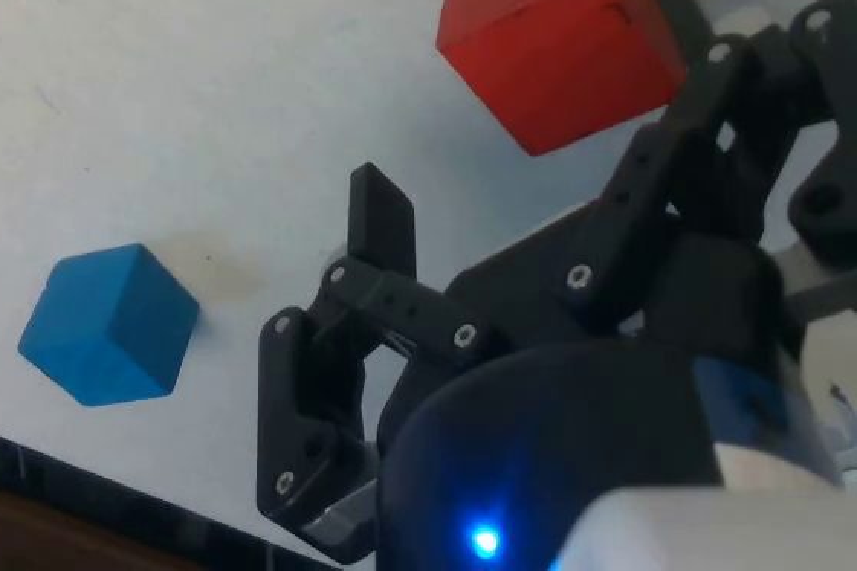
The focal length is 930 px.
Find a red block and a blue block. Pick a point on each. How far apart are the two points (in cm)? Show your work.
Red block: pixel (561, 6), depth: about 23.0 cm
Blue block: pixel (107, 324), depth: about 38.3 cm
Difference in the image plane: about 18.2 cm
Depth difference = 38.3 - 23.0 = 15.3 cm
Total distance = sqrt(difference in the image plane^2 + depth difference^2) = sqrt(18.2^2 + 15.3^2) = 23.8 cm
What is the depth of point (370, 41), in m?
0.31
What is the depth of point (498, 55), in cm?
24.4
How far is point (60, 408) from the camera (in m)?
0.54
